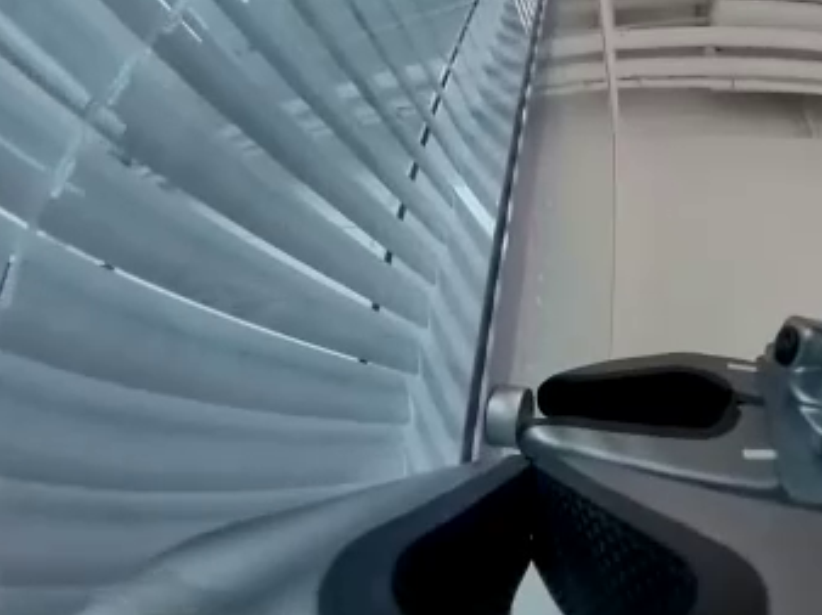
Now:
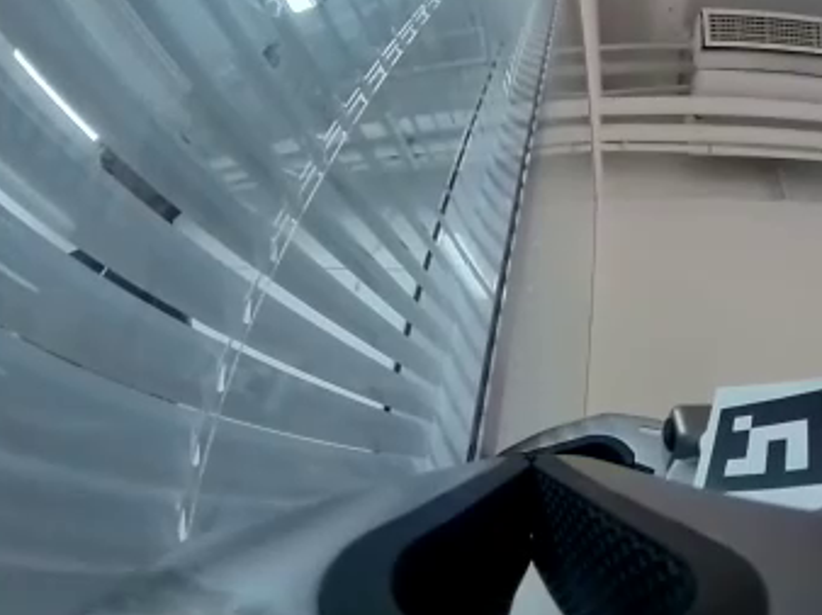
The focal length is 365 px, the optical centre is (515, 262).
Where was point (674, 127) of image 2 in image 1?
[694, 61]
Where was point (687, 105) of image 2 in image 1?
[706, 37]
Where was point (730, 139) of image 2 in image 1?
[753, 72]
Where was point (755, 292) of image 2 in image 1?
[782, 231]
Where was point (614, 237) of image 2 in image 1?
[635, 177]
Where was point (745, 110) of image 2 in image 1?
[768, 41]
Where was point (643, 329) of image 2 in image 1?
[668, 269]
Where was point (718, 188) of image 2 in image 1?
[742, 124]
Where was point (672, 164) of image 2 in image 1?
[693, 100]
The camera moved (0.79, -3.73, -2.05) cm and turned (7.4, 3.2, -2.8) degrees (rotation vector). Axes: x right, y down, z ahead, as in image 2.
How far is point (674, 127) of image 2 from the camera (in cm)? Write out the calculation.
Same point in image 1: (694, 61)
Lens distortion: too large to triangulate
Depth by eye ≈ 170.3 cm
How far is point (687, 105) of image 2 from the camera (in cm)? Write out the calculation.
Same point in image 1: (706, 37)
Lens distortion: too large to triangulate
Depth by eye ≈ 158.2 cm
